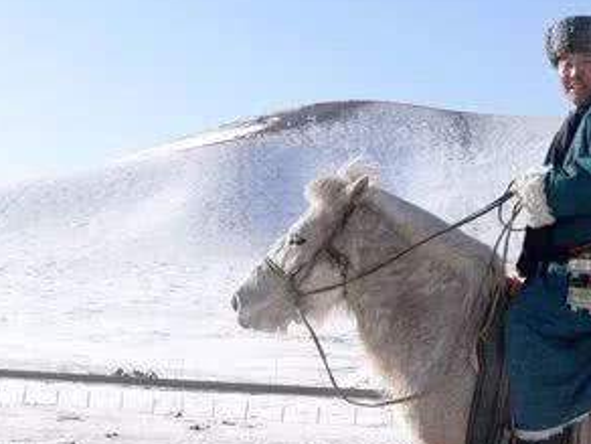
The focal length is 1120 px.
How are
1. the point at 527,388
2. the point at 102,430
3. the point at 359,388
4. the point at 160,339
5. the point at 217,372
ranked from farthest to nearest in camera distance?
the point at 160,339 > the point at 217,372 > the point at 359,388 > the point at 102,430 > the point at 527,388

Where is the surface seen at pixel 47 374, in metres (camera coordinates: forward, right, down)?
(40.00, -8.79, 5.41)

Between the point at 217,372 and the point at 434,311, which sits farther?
the point at 217,372

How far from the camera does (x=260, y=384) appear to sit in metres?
40.6

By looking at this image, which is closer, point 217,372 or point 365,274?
point 365,274

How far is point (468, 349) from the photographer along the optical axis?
7.02m

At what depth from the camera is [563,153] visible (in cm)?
720

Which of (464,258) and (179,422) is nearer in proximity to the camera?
(464,258)

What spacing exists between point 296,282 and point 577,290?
1.85 m

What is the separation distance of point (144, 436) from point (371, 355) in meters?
17.6

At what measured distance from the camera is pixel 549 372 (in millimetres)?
6516

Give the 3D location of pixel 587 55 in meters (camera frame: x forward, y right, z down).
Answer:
(7.05, 1.86, -1.05)

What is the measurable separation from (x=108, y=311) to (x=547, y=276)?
73.5 m

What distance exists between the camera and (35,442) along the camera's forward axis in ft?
72.3

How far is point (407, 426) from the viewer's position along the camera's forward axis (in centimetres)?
721

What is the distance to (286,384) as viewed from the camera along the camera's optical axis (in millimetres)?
41793

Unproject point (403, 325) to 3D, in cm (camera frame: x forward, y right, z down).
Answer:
(722, 70, 67)

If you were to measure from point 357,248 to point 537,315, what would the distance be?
129cm

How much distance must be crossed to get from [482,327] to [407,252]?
69cm

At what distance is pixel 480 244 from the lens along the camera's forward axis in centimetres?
735

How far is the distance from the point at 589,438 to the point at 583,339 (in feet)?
1.93

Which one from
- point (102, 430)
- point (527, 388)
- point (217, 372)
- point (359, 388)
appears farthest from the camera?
point (217, 372)

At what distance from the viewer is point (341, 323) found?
311 inches
